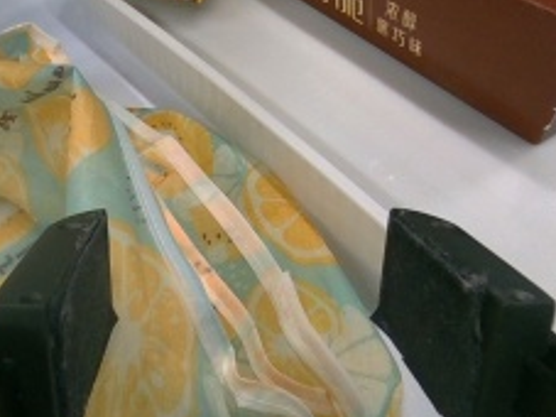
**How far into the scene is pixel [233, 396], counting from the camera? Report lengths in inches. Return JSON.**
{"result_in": 5.1}

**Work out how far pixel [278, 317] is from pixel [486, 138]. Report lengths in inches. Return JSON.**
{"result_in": 4.7}

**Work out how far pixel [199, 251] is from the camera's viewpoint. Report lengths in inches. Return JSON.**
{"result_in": 6.6}

